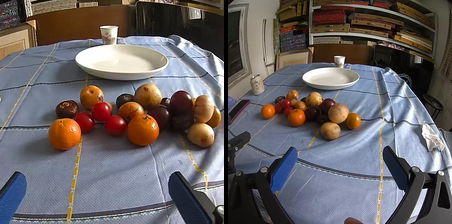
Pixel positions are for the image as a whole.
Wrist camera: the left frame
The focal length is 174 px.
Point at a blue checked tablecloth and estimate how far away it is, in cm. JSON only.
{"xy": [113, 171], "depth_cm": 20.8}
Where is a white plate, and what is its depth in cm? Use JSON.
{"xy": [122, 62], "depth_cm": 48.4}
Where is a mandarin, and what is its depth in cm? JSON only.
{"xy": [64, 133], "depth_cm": 22.9}
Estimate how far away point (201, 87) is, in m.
0.376
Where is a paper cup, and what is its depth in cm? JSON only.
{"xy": [109, 35], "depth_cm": 60.4}
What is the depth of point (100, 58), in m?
0.515
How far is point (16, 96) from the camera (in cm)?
38.4
